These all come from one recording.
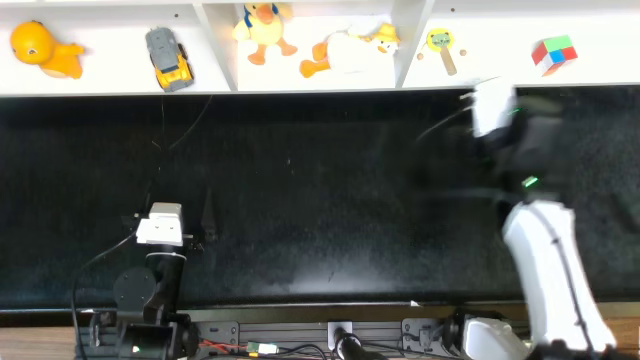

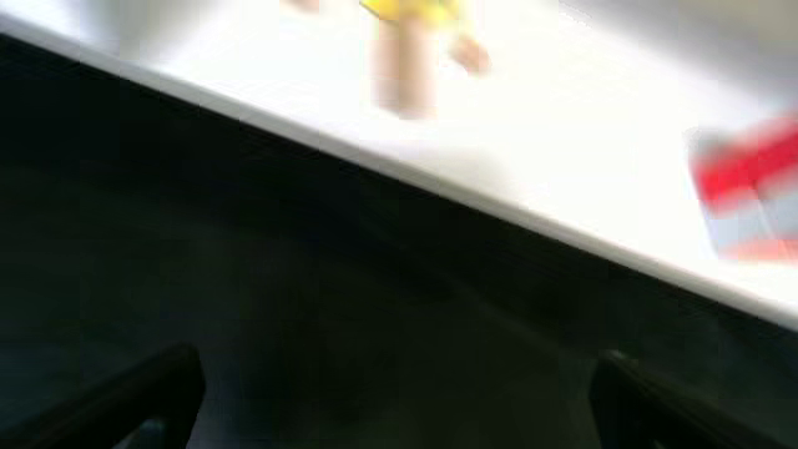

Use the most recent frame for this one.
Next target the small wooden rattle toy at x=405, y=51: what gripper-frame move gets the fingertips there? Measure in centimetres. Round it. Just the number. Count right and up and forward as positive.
+0, +6, +13
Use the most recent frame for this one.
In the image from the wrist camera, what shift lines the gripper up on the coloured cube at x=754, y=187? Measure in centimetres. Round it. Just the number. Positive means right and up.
+16, +0
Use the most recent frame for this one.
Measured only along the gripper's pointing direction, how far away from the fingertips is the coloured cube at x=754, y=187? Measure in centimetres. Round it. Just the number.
10
